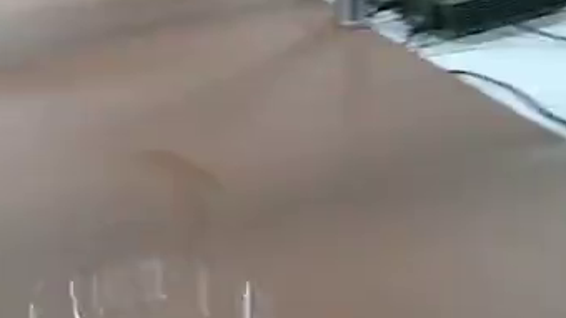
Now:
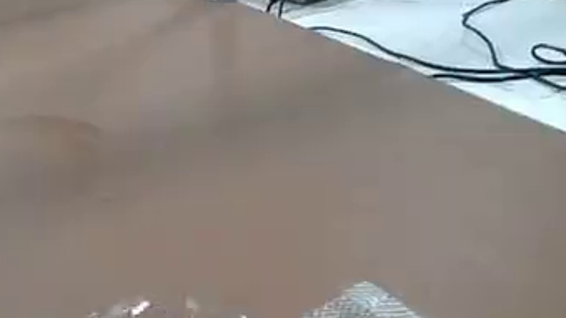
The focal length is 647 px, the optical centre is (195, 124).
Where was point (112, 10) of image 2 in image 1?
[239, 26]
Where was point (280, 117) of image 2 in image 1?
[411, 186]
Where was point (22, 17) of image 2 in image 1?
[148, 26]
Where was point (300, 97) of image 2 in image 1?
[436, 162]
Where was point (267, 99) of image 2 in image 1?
[398, 159]
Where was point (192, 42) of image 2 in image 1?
[320, 75]
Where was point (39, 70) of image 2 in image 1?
[159, 93]
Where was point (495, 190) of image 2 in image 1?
out of view
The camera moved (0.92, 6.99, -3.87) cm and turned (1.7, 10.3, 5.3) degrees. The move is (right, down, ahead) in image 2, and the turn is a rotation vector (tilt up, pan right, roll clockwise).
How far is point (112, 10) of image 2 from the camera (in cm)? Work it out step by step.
Same point in image 1: (239, 26)
Lens distortion: small
Without the rotation = (239, 26) rotated by (-1.7, -10.3, -5.3) degrees = (114, 47)
Disparity in y = 47 - 10 = 37 px
Pixels from centre = 47 - 124 = -77 px
Depth = (focal length * move down - pixels from centre * move ahead) / disparity = (647 * 6.99 - (-77) * (-3.87)) / 37 = (4522.53 - 297.99) / 37 = 4224.54 / 37 = 114.2 cm
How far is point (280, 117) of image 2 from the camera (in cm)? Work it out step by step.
Same point in image 1: (411, 186)
Lens distortion: small
Without the rotation = (411, 186) rotated by (-1.7, -10.3, -5.3) degrees = (294, 188)
Disparity in y = 188 - 117 = 71 px
Pixels from centre = 188 - 124 = 64 px
Depth = (focal length * move down - pixels from centre * move ahead) / disparity = (647 * 6.99 - 64 * (-3.87)) / 71 = (4522.53 - (-247.68)) / 71 = 4770.21 / 71 = 67.2 cm
